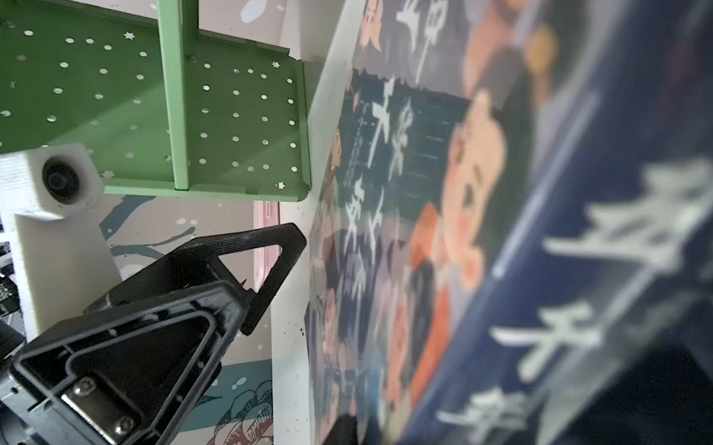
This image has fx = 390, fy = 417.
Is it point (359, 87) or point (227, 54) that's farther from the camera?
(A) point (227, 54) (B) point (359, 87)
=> (A) point (227, 54)
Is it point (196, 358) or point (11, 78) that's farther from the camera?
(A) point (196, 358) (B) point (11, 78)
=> (B) point (11, 78)
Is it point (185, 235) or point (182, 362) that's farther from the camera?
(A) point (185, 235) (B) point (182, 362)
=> (A) point (185, 235)
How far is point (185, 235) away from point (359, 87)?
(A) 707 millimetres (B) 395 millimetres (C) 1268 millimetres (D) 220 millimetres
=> (A) 707 millimetres
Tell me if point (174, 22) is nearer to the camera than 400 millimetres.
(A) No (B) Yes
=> (B) Yes
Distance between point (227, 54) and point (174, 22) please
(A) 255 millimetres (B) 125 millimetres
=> (A) 255 millimetres
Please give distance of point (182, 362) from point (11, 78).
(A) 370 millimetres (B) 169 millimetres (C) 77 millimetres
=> (A) 370 millimetres
